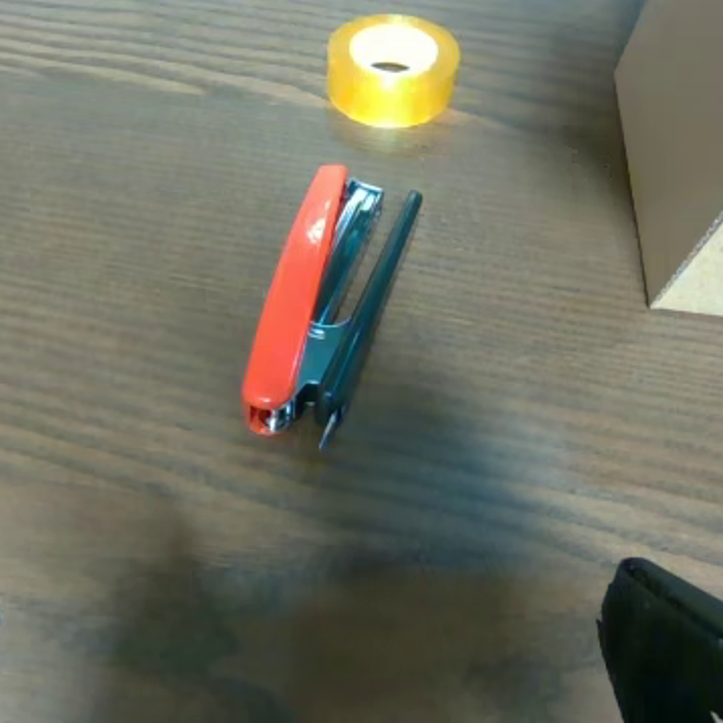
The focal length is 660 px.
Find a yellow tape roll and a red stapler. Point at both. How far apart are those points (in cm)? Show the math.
Yellow tape roll: at (394, 53), depth ~ 28.1 cm
Red stapler: at (310, 352), depth ~ 19.7 cm
Difference in the image plane ~ 13.5 cm
Depth difference = 28.1 - 19.7 = 8.4 cm
Distance = sqrt(difference in the image plane**2 + depth difference**2) = sqrt(13.5**2 + 8.4**2) = 15.9 cm
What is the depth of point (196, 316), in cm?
22.6
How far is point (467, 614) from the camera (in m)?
0.176
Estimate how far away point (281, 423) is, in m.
0.197
